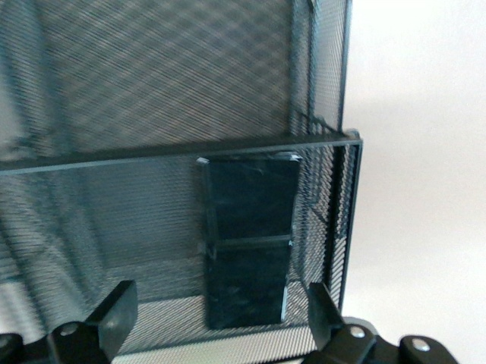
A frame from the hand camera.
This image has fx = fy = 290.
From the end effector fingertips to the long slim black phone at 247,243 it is 6.2 cm.
